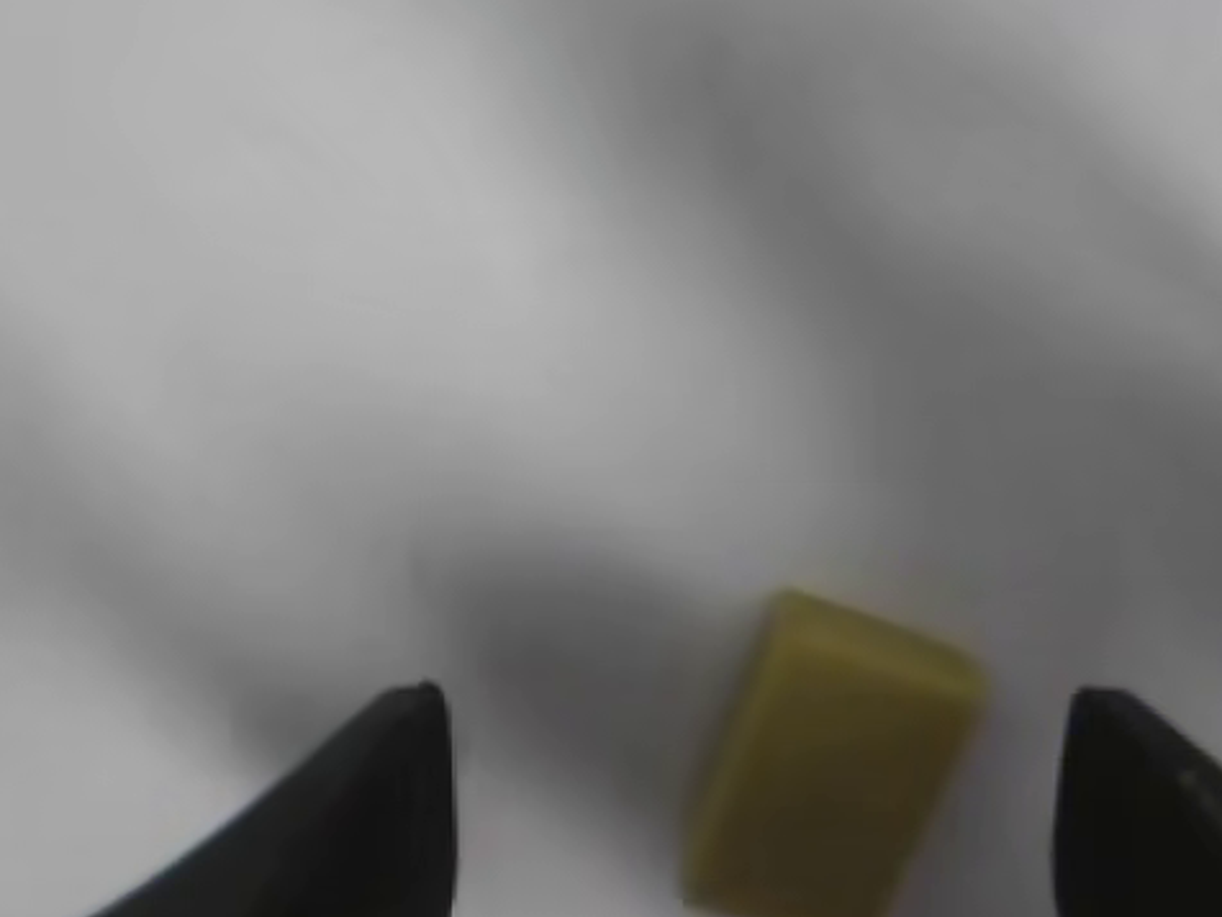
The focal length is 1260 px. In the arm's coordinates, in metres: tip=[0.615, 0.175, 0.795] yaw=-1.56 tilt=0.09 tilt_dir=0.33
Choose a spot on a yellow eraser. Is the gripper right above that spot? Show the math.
Yellow eraser: at (827, 761)
Going straight down, the gripper lands at: (748, 741)
Gap right in the picture ≈ 0.008 m
Gap up in the picture ≈ -0.002 m
Picture right, in the arm's axes = (cos(yaw), sin(yaw)) = (cos(-1.56), sin(-1.56)) = (0.011, -1.000)
Picture up, in the arm's axes = (-sin(yaw), cos(yaw)) = (1.000, 0.011)
Move = gap right × picture right + gap up × picture up = 0.008 × (0.011, -1.000) + (-0.002) × (1.000, 0.011) = (-0.002, -0.008) m
Goal = tip + move = (0.615, 0.175) + (-0.002, -0.008) = (0.613, 0.167) m
Length of the move = √((-0.002)² + (-0.008)²) = 0.008 m
Lined up (within 0.02 m)? 0.008 < 0.02, so yes
